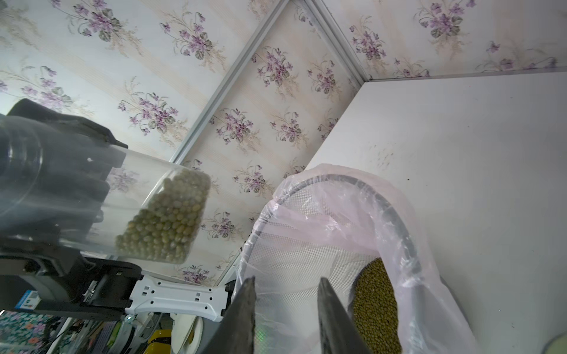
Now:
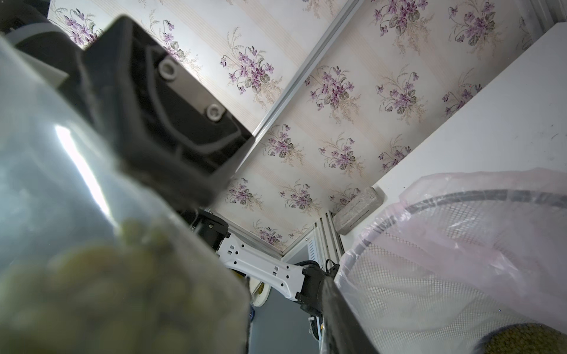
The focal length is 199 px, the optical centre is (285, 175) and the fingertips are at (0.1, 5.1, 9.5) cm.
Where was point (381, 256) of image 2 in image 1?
[271, 240]
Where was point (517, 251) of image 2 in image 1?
[335, 212]
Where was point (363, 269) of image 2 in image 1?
[259, 253]
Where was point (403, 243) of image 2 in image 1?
[281, 226]
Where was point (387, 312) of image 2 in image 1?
[283, 281]
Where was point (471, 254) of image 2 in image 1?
[316, 221]
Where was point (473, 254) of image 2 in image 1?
[316, 221]
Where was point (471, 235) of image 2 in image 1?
[314, 209]
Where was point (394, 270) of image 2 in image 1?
[281, 248]
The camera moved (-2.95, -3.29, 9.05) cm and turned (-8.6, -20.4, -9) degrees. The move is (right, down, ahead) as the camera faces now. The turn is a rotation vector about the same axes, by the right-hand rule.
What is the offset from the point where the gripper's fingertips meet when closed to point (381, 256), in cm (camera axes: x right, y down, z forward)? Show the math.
Same point in image 1: (271, 240)
Lens distortion: small
Corrected for the turn = (271, 240) rotated by (8.6, 20.4, 9) degrees = (335, 212)
Shift in x = 335 − 381 = -46 px
Pixels from centre = 335 − 285 = 50 px
Depth = (focal length × move right − pixels from centre × move ahead) ÷ shift = (199 × (-2.95) − 50 × 9.05) ÷ (-46) = (-587.05 − 452.5) ÷ (-46) = -1039.55 ÷ (-46) = 22.6 cm
Right of the camera ≈ 10.9 cm
Down from the camera ≈ 8.5 cm
From the fingertips = (right, down, depth) − fingertips = (10.9, 8.5, 22.6) − (0.1, 5.1, 9.5) = (10.8, 3.4, 13.1) cm
Between the fingers? no
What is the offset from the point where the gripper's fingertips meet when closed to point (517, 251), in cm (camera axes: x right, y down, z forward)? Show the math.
Same point in image 1: (335, 212)
Lens distortion: small
Corrected for the turn = (335, 212) rotated by (8.6, 20.4, 9) degrees = (414, 200)
Shift in x = 414 − 517 = -103 px
Pixels from centre = 414 − 285 = 129 px
Depth = (focal length × move right − pixels from centre × move ahead) ÷ shift = (199 × (-2.95) − 129 × 9.05) ÷ (-103) = (-587.05 − 1167.45) ÷ (-103) = -1754.5 ÷ (-103) = 17.0 cm
Right of the camera ≈ 19.9 cm
Down from the camera ≈ 6.1 cm
From the fingertips = (right, down, depth) − fingertips = (19.9, 6.1, 17.0) − (0.1, 5.1, 9.5) = (19.8, 1.0, 7.5) cm
Between the fingers? no
